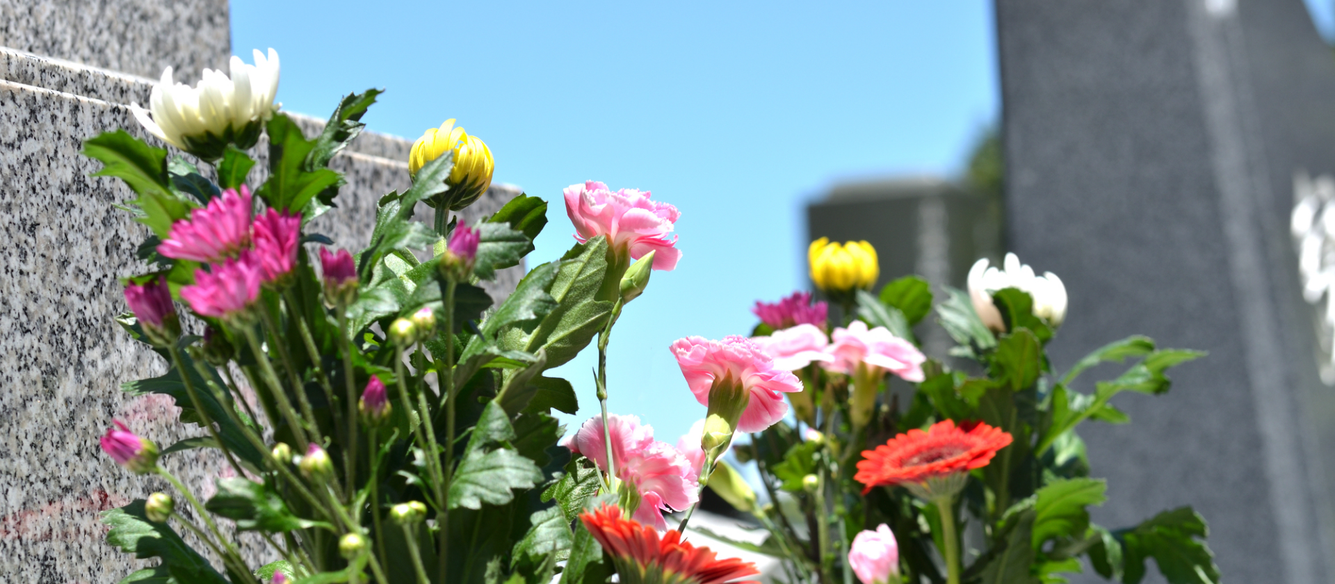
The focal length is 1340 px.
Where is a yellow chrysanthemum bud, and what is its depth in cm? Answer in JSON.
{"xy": [464, 163], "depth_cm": 59.1}
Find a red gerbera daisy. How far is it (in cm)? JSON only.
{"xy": [931, 457], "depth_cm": 74.9}
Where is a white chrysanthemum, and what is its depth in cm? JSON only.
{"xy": [214, 107], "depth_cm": 51.6}
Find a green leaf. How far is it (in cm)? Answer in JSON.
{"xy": [569, 307], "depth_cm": 59.1}
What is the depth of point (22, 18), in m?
0.82
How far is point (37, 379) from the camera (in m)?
0.70
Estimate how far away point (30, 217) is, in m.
0.70
